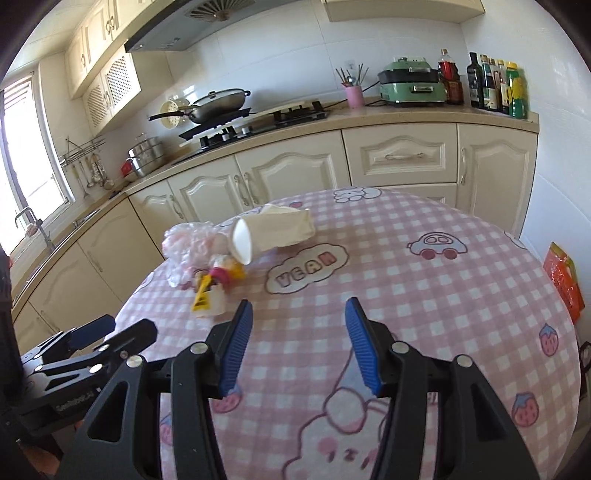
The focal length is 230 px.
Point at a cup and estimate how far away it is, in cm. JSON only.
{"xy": [272, 236], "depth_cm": 23.3}
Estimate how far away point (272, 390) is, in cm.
14.9
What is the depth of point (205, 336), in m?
0.207
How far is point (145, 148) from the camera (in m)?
1.212
